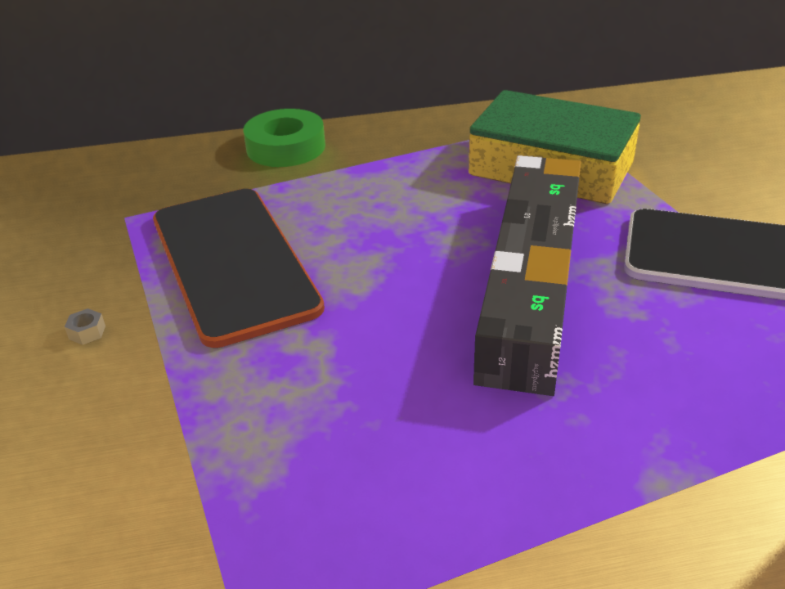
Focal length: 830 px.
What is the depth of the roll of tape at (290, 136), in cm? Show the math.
True size ≈ 6.2 cm
Edge pixels: (245, 141), (324, 133)
Size in the image = √((324 - 245)² + (141 - 133)²) = 79 px
Depth = focal length × true size / size in the image = 830 × 6.2 / 79 = 65.1 cm
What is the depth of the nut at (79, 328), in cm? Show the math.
True size ≈ 2.1 cm
Edge pixels: (67, 333), (103, 320)
Size in the image = √((103 - 67)² + (333 - 320)²) = 38 px
Depth = focal length × true size / size in the image = 830 × 2.1 / 38 = 45.9 cm
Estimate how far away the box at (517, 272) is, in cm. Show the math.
True size ≈ 4.3 cm
Edge pixels: (490, 270), (568, 278)
Size in the image = √((568 - 490)² + (278 - 270)²) = 78 px
Depth = focal length × true size / size in the image = 830 × 4.3 / 78 = 45.8 cm
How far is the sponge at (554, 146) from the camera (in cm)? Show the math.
True size ≈ 12.3 cm
Edge pixels: (469, 132), (633, 160)
Size in the image = √((633 - 469)² + (160 - 132)²) = 166 px
Depth = focal length × true size / size in the image = 830 × 12.3 / 166 = 61.5 cm
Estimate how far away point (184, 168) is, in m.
0.655
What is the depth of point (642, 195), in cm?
60.1
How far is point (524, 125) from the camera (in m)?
0.606
